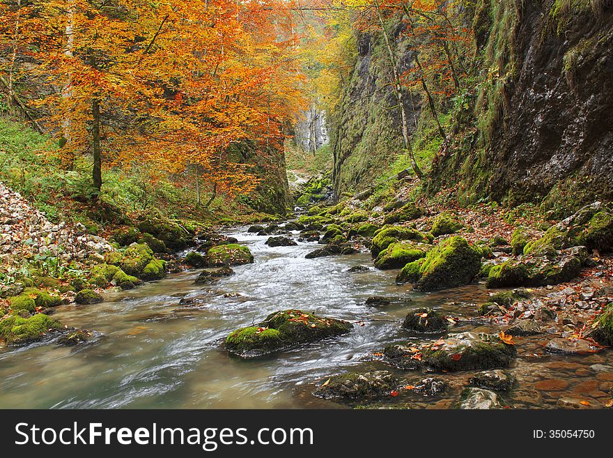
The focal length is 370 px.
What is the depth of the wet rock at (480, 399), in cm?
289.1
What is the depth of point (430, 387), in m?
3.31
